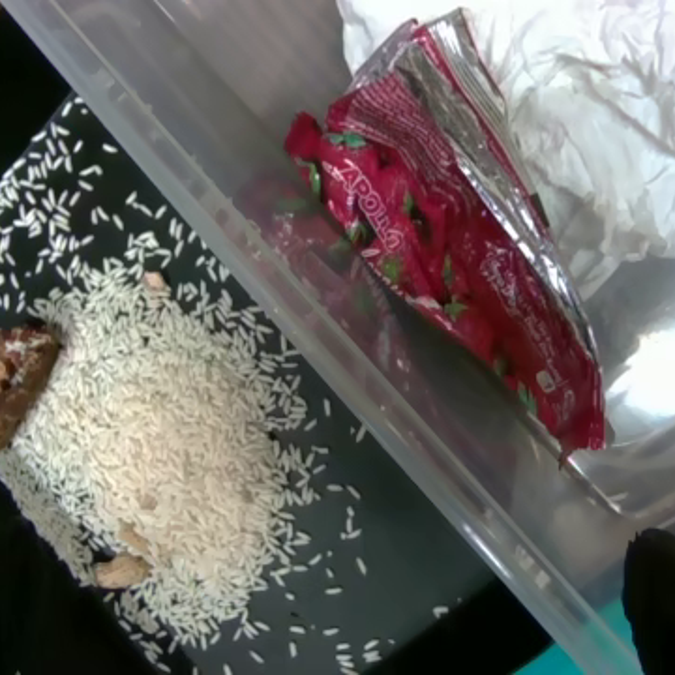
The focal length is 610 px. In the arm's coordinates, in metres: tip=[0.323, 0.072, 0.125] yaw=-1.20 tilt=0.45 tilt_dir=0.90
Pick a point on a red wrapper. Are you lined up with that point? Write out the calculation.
Red wrapper: at (407, 169)
Where the gripper would land: (417, 408)
Error right in the picture: about 0.000 m
Error up in the picture: about 0.076 m
Picture right, in the arm's axes = (cos(yaw), sin(yaw)) = (cos(-1.20), sin(-1.20)) = (0.362, -0.932)
Picture up, in the arm's axes = (-sin(yaw), cos(yaw)) = (0.932, 0.362)
Move = error right * picture right + error up * picture up = 0.000 * (0.362, -0.932) + 0.076 * (0.932, 0.362) = (0.071, 0.028) m
Goal = tip + move = (0.323, 0.072) + (0.071, 0.028) = (0.394, 0.100) m
Distance to move = sqrt(0.071^2 + 0.028^2) = 0.076 m
Lined up (within 0.02 m)? 0.076 >= 0.02, so no
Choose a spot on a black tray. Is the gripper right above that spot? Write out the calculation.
Black tray: at (0, 96)
Where the gripper would land: (417, 408)
Error right in the picture: about -0.157 m
Error up in the picture: about 0.113 m
Picture right, in the arm's axes = (cos(yaw), sin(yaw)) = (cos(-1.20), sin(-1.20)) = (0.362, -0.932)
Picture up, in the arm's axes = (-sin(yaw), cos(yaw)) = (0.932, 0.362)
Move = error right * picture right + error up * picture up = -0.157 * (0.362, -0.932) + 0.113 * (0.932, 0.362) = (0.048, 0.187) m
Goal = tip + move = (0.323, 0.072) + (0.048, 0.187) = (0.371, 0.259) m
Distance to move = sqrt(0.048^2 + 0.187^2) = 0.193 m
Lined up (within 0.02 m)? 0.193 >= 0.02, so no
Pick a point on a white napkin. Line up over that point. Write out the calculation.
White napkin: at (655, 96)
Where the gripper would land: (417, 408)
Error right in the picture: about 0.066 m
Error up in the picture: about 0.095 m
Picture right, in the arm's axes = (cos(yaw), sin(yaw)) = (cos(-1.20), sin(-1.20)) = (0.362, -0.932)
Picture up, in the arm's axes = (-sin(yaw), cos(yaw)) = (0.932, 0.362)
Move = error right * picture right + error up * picture up = 0.066 * (0.362, -0.932) + 0.095 * (0.932, 0.362) = (0.112, -0.027) m
Goal = tip + move = (0.323, 0.072) + (0.112, -0.027) = (0.435, 0.045) m
Distance to move = sqrt(0.112^2 + (-0.027)^2) = 0.115 m
Lined up to begin with (within 0.02 m)? 0.115 >= 0.02, so no
